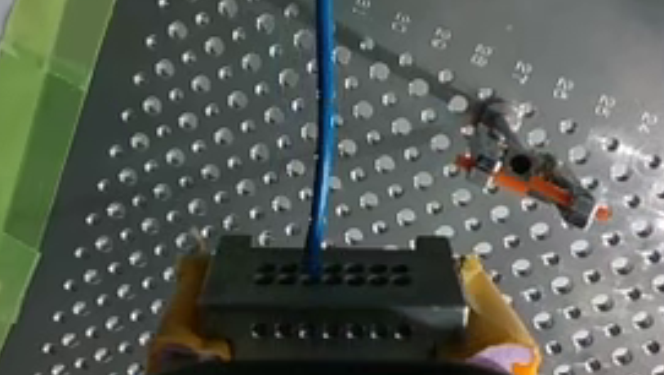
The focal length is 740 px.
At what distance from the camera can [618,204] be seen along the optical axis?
0.346 metres

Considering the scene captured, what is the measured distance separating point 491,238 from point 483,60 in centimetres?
8.6

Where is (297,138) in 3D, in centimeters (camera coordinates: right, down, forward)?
(-1.7, -2.4, 36.3)

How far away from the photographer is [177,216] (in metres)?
0.383

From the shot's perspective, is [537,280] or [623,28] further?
[537,280]

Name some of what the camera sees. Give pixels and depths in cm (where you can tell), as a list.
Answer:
- orange-tipped clip (532, 180): 19.4 cm
- blue cable (327, 84)
- grey connector (332, 275)

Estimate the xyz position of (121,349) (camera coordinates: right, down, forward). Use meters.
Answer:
(-0.115, 0.088, 0.403)

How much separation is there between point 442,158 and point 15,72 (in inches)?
8.75

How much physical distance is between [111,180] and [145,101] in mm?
46

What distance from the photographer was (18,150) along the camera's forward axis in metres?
0.388

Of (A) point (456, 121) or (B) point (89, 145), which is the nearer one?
(A) point (456, 121)

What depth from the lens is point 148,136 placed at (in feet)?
1.231

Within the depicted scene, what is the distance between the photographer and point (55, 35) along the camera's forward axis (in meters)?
0.372

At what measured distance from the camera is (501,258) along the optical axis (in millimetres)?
359

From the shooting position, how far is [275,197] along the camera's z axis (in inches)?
14.61

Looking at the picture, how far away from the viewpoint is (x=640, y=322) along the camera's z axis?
357 millimetres

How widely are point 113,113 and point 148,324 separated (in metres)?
0.114
